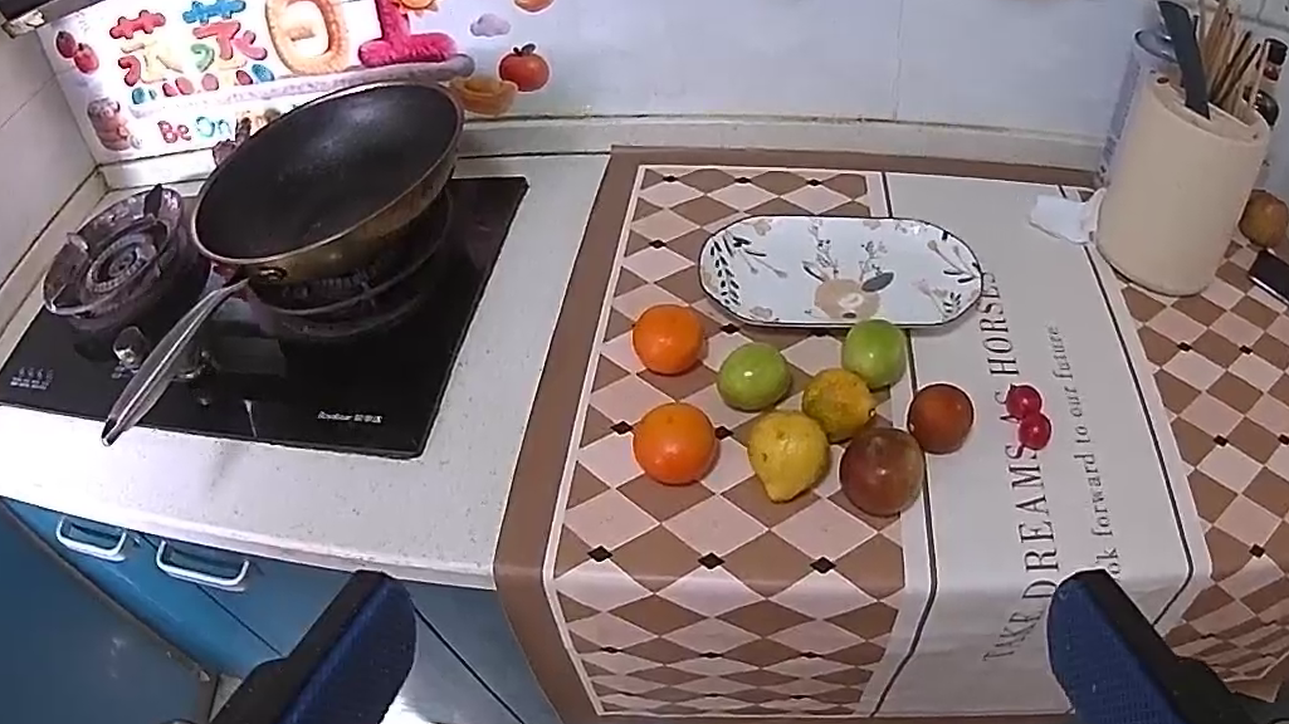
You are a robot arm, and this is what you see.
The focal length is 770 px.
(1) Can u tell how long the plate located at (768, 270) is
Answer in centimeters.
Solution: roughly 27.9 cm
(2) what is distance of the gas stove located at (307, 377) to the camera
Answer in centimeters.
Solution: roughly 68.2 cm
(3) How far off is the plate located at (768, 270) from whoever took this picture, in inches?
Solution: roughly 30.1 in
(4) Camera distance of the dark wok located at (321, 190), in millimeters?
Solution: roughly 776 mm
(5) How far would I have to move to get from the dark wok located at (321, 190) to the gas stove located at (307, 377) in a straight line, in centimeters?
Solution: roughly 23.3 cm
